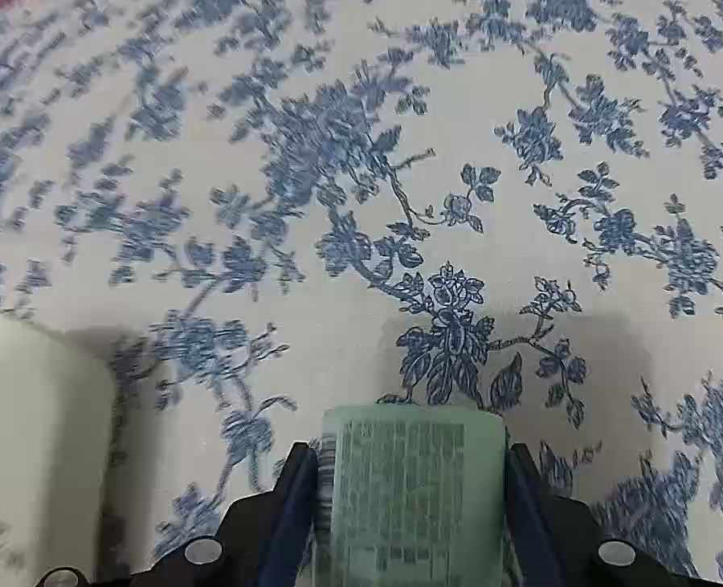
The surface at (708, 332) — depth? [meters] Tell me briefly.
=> The camera is separated from the surface at (708, 332) by 0.159 meters.
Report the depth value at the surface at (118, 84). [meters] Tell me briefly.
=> In this image, the depth of the surface at (118, 84) is roughly 0.261 meters.
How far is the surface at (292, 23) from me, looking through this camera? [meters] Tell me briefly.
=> The estimated depth of the surface at (292, 23) from the camera is 0.265 meters.
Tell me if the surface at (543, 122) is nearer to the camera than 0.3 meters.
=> yes
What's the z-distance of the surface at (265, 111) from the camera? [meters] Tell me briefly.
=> The distance from the camera to the surface at (265, 111) is 0.230 meters.
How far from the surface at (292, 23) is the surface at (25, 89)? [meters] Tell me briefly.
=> A string stretched from the surface at (25, 89) to the surface at (292, 23) would measure 0.210 meters.
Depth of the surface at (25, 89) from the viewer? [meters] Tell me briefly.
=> The distance from the camera to the surface at (25, 89) is 0.284 meters.
